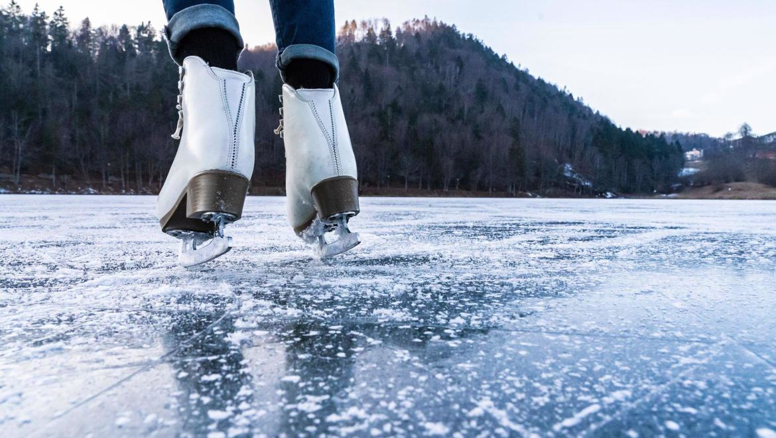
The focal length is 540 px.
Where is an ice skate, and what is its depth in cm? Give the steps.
Pixel: (209, 160)
Endpoints: (193, 265), (219, 69)
Size in pixels = √((219 - 193)² + (265 - 69)²) = 198 px
True size ≈ 26.6 cm
Depth = focal length · true size / size in pixels = 540 · 26.6 / 198 = 72.5 cm
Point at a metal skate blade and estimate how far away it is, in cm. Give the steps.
Pixel: (203, 251)
Endpoints: (178, 255), (231, 241)
Size in pixels = √((231 - 178)² + (255 - 241)²) = 55 px
True size ≈ 7.6 cm
Depth = focal length · true size / size in pixels = 540 · 7.6 / 55 = 74.6 cm
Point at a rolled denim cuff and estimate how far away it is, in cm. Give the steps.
Pixel: (199, 22)
Endpoints: (164, 32), (237, 18)
Size in pixels = √((237 - 164)² + (32 - 18)²) = 74 px
True size ≈ 10.0 cm
Depth = focal length · true size / size in pixels = 540 · 10.0 / 74 = 73.0 cm
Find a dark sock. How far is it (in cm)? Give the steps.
Pixel: (210, 47)
Endpoints: (181, 40), (239, 54)
Size in pixels = √((239 - 181)² + (54 - 40)²) = 60 px
True size ≈ 8.4 cm
Depth = focal length · true size / size in pixels = 540 · 8.4 / 60 = 75.6 cm
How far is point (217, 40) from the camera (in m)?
0.76
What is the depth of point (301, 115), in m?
0.83
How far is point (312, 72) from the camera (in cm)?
86.0
